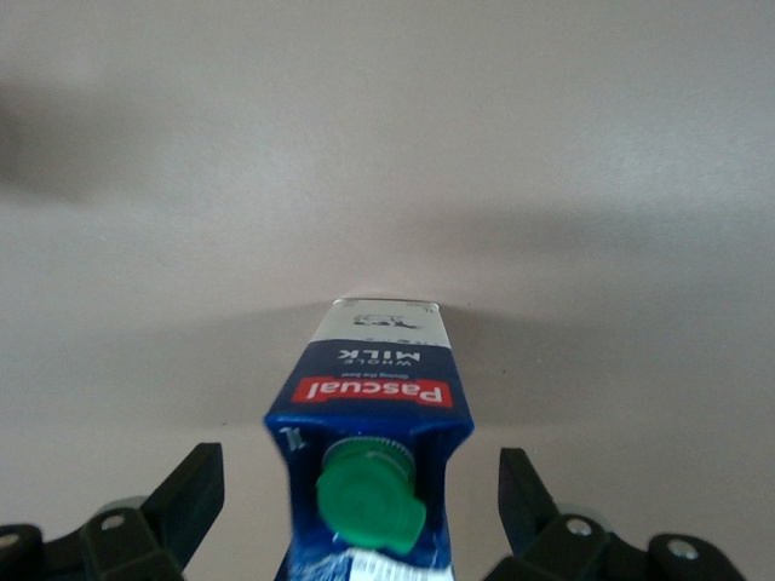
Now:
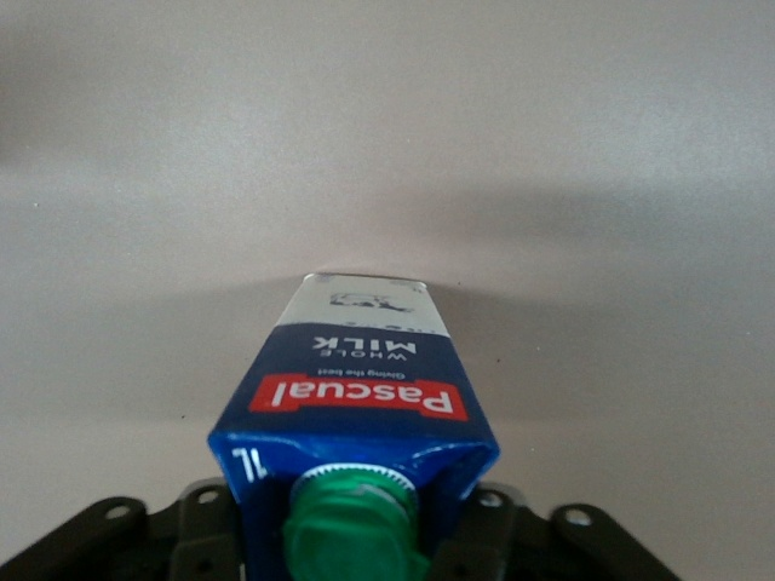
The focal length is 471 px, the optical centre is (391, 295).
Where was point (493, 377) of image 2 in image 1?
[500, 386]
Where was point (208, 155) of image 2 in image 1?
[252, 195]
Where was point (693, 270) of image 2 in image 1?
[674, 291]
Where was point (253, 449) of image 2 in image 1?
moved
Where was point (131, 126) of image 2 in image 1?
[187, 171]
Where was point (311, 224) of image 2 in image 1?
[340, 253]
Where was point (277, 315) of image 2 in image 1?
[310, 333]
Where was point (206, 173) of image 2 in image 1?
[250, 210]
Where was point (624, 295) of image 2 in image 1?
[614, 313]
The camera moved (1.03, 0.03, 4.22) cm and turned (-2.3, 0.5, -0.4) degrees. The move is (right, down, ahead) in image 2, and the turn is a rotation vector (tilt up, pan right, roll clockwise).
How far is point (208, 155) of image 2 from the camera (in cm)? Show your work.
Match in image 1: (252, 195)
Lens distortion: small
With the camera's turn undone = (252, 195) rotated by (2.3, -0.5, 0.4) degrees = (247, 174)
Shift in x = 247 − 208 = 39 px
Pixels from centre = 247 − 391 = -144 px
Depth = (focal length × move right − pixels from centre × move ahead) / shift = (471 × 1.03 − (-144) × 4.22) / 39 = (485.13 − (-607.68)) / 39 = 1092.81 / 39 = 28.0 cm
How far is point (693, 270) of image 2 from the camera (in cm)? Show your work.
Match in image 1: (674, 291)
Lens distortion: small
With the camera's turn undone = (674, 291) rotated by (2.3, -0.5, 0.4) degrees = (669, 274)
Shift in x = 669 − 693 = -24 px
Pixels from centre = 669 − 391 = 278 px
Depth = (focal length × move right − pixels from centre × move ahead) / shift = (471 × 1.03 − 278 × 4.22) / (-24) = (485.13 − 1173.16) / (-24) = -688.03 / (-24) = 28.7 cm
